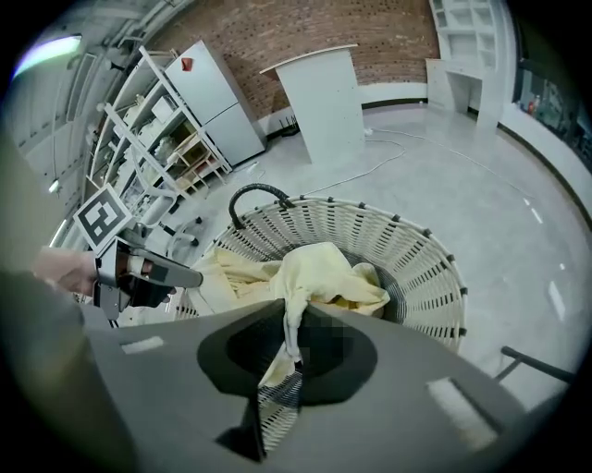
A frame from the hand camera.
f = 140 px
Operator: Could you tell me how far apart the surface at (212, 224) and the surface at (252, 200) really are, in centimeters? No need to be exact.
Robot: 42 cm
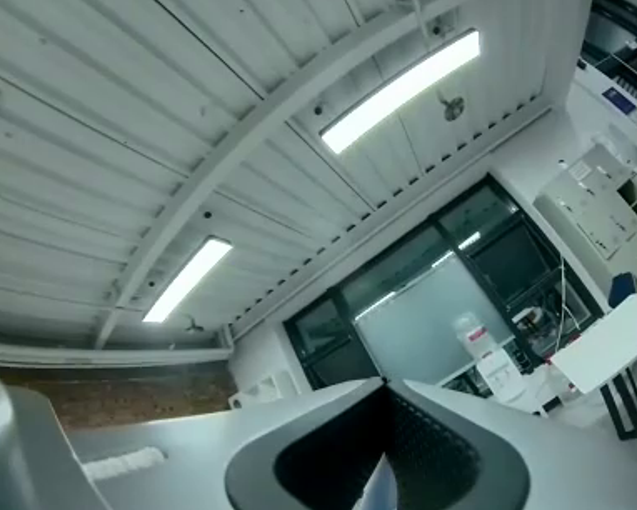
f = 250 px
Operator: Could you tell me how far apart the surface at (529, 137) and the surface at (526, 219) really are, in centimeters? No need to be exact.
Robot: 100 cm
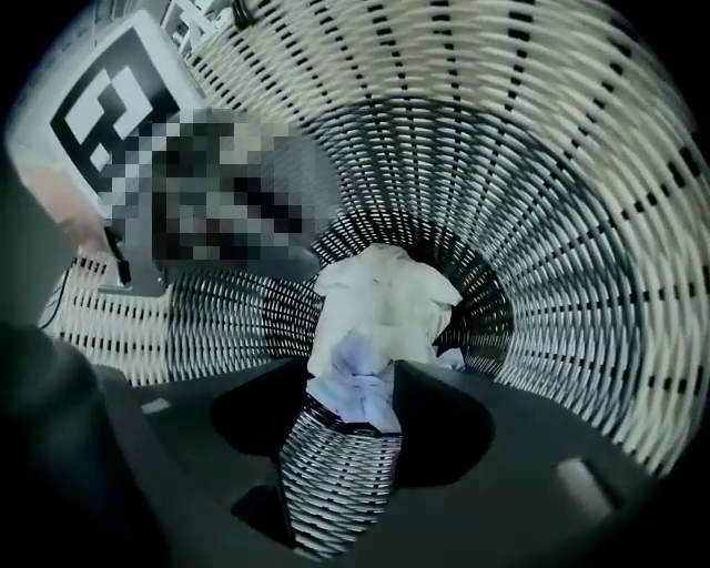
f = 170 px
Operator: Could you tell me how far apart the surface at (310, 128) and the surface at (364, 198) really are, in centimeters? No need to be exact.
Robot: 12 cm
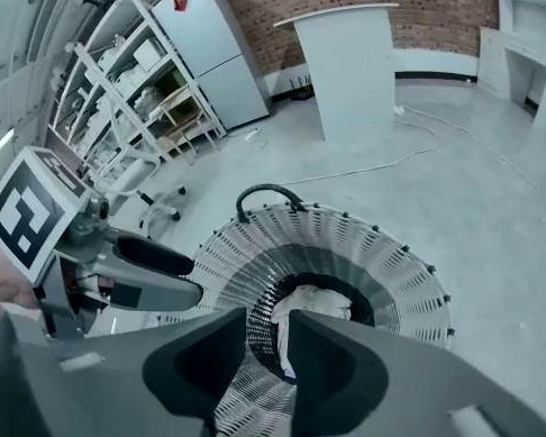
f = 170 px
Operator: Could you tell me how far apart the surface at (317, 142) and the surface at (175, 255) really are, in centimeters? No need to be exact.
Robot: 113 cm
